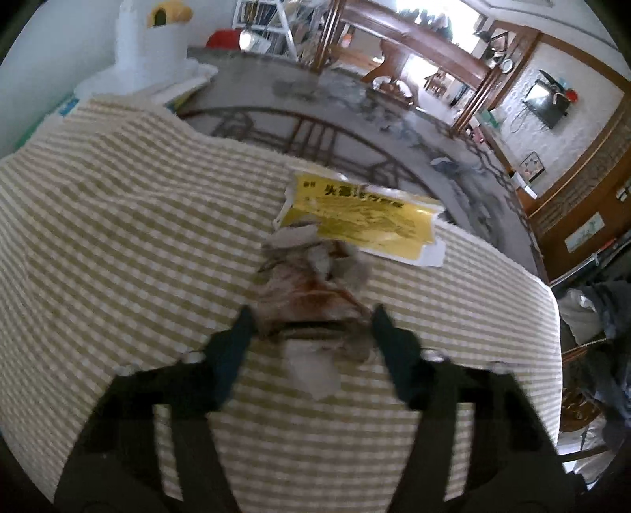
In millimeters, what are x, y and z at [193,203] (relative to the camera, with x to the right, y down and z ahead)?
(-87, -32, 159)

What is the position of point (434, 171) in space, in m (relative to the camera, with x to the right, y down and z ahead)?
(0.163, -0.102, 0.289)

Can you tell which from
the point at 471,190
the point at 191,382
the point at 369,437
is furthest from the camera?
the point at 471,190

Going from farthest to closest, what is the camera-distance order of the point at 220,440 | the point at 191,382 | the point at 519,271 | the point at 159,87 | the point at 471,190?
the point at 471,190 → the point at 519,271 → the point at 159,87 → the point at 220,440 → the point at 191,382

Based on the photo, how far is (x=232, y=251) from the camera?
151 mm

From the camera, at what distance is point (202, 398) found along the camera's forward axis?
0.192 ft

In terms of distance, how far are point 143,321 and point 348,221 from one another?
5.71 inches

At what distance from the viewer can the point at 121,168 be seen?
0.453 ft

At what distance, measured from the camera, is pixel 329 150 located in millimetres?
240

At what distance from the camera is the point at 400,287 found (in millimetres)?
173

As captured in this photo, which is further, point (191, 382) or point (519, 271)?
point (519, 271)

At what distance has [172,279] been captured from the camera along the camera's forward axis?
13.0cm

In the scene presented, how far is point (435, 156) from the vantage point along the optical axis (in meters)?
0.318

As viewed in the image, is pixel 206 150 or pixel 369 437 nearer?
pixel 369 437

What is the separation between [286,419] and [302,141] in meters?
0.242

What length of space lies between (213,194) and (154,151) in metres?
0.071

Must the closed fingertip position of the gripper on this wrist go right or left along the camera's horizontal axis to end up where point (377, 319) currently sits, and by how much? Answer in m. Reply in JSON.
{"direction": "right", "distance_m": 0.030}

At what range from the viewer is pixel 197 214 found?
0.156 meters

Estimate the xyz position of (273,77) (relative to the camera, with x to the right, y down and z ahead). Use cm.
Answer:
(-6.5, -26.9, 31.3)

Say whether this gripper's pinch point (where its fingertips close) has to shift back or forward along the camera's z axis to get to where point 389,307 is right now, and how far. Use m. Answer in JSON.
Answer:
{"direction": "forward", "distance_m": 0.031}

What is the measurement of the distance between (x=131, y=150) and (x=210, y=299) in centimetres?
14.3

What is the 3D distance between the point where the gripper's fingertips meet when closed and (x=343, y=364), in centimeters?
4.0

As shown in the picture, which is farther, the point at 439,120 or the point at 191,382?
the point at 439,120

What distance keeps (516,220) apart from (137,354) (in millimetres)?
528

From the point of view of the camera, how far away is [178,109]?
0.214 m

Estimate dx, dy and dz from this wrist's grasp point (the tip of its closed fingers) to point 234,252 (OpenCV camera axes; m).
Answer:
(-0.051, -0.032, 0.021)

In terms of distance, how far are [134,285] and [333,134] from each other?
0.814 feet
